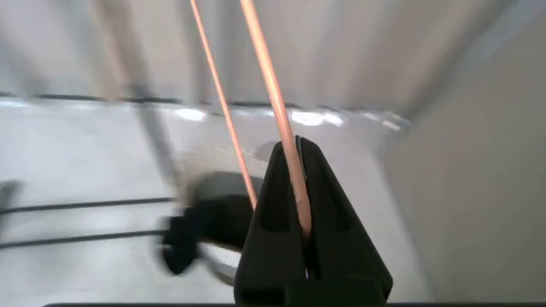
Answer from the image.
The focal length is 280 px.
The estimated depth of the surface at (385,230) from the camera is 129.5 cm.
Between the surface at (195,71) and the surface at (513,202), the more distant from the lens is the surface at (195,71).
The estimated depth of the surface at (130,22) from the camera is 116.9 cm.
